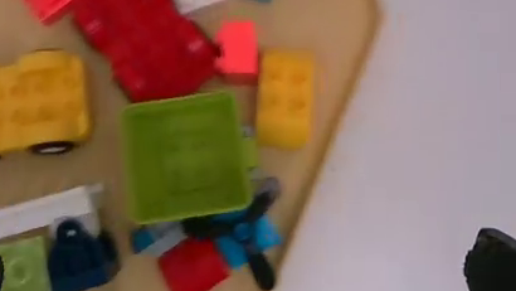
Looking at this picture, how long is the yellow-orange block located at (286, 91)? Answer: Best guess, 6.0 centimetres.
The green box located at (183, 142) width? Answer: It's about 6.4 centimetres across.
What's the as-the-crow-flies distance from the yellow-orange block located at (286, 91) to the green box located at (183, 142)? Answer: Straight line: 7.0 centimetres.
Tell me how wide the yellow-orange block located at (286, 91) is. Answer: Roughly 3.3 centimetres.
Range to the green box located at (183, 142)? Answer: Its depth is about 28.3 centimetres.
